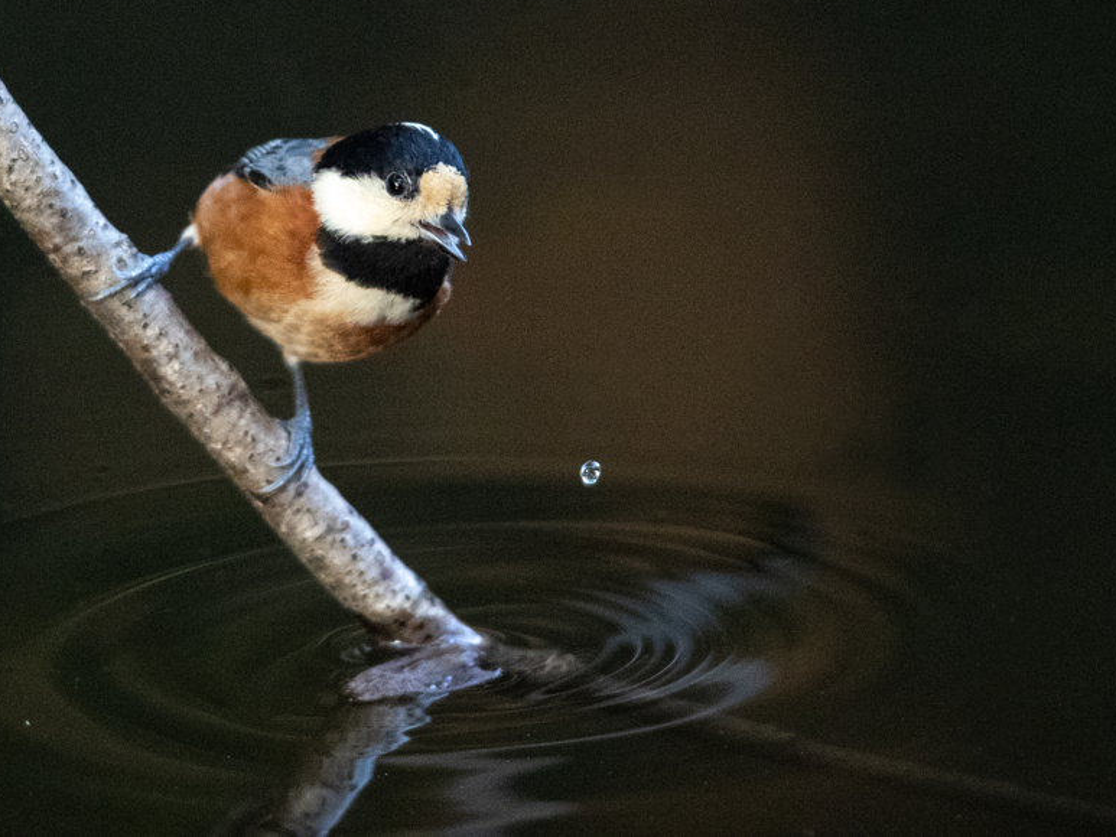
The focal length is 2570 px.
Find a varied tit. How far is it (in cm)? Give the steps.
Location: (329, 246)
Endpoints: (98, 296), (459, 158)
Span in pixels = √((459 - 98)² + (296 - 158)²) = 386 px
Physical span ≈ 6.5 cm
Depth = focal length × physical span / span in pixels = 2570 × 6.5 / 386 = 43.3 cm
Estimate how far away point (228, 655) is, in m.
0.48
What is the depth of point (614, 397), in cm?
61.9
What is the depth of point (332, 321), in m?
0.43
